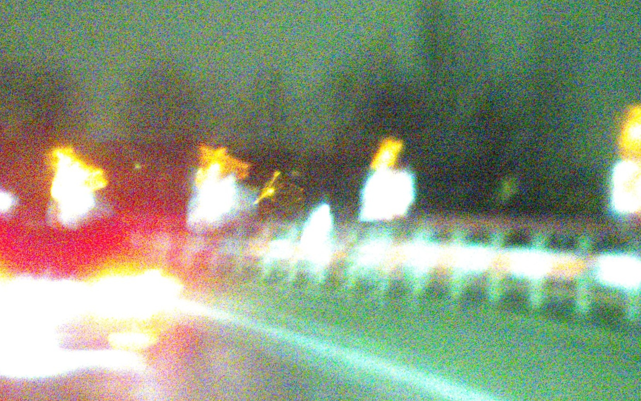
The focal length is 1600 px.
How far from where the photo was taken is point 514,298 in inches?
794

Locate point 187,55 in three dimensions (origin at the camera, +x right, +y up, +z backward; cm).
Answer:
(-272, 293, -3278)

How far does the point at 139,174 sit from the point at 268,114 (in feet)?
26.2

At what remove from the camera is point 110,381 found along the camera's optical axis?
419 inches

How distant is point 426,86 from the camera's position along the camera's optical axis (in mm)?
25300

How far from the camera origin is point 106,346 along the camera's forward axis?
426 inches

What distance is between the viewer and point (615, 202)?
17.8 meters

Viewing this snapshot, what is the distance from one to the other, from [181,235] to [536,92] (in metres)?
15.7

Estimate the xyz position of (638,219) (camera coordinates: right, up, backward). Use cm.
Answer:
(352, -20, -1778)

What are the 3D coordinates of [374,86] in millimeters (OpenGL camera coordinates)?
(844, 1774, -25254)

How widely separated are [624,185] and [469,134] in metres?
7.64

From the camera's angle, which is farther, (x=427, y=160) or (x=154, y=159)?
(x=154, y=159)

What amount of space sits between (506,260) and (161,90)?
42.3ft

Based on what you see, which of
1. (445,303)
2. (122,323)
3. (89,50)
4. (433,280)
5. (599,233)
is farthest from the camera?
(89,50)

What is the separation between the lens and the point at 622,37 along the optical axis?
1752cm

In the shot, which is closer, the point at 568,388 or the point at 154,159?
the point at 568,388

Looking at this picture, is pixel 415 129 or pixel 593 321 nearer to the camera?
pixel 593 321

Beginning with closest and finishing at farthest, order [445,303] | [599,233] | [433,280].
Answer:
[599,233] → [433,280] → [445,303]

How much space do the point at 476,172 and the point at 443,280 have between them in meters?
3.54

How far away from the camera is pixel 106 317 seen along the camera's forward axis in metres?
10.7

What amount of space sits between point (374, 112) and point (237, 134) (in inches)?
306

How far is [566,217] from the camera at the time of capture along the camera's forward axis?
1788 cm

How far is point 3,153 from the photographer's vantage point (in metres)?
46.9
